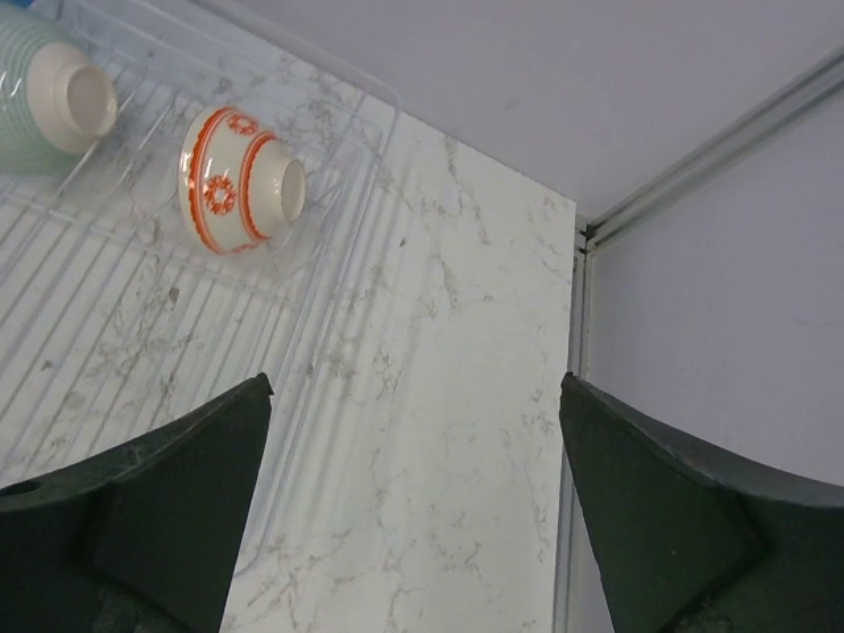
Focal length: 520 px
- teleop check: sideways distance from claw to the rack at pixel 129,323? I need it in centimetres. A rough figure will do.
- Left by 22 centimetres
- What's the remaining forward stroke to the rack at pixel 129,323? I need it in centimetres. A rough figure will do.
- 18 centimetres
